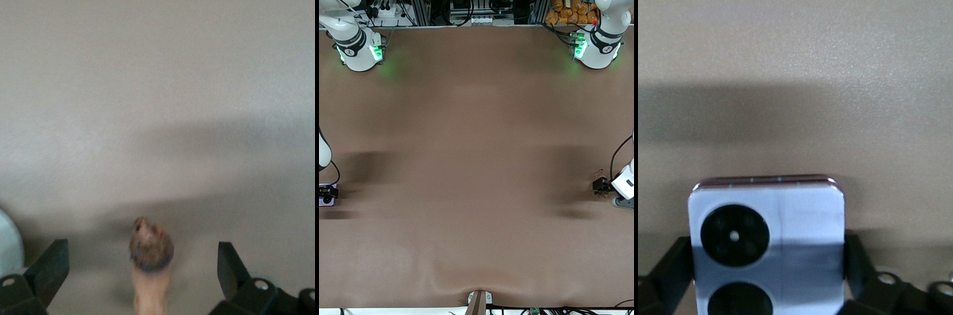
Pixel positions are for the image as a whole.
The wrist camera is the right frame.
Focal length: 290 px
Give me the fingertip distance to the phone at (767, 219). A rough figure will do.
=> 4cm
